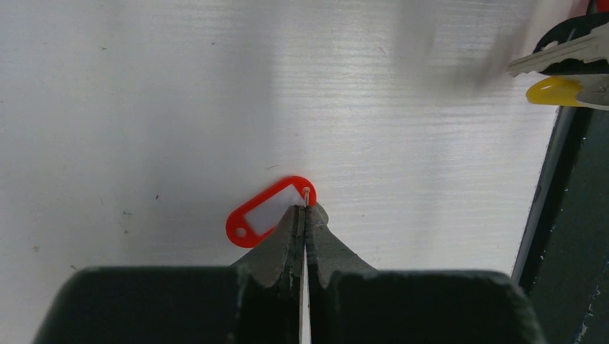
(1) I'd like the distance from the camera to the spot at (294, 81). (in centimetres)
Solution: 14.0 cm.
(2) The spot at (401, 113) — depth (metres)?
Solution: 0.157 m.
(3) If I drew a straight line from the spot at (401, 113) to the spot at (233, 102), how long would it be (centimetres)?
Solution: 8.3 cm.
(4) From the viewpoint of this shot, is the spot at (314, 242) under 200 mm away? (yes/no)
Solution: Yes.
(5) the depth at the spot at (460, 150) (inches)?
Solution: 6.8 in.
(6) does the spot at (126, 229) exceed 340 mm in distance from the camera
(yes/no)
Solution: No.
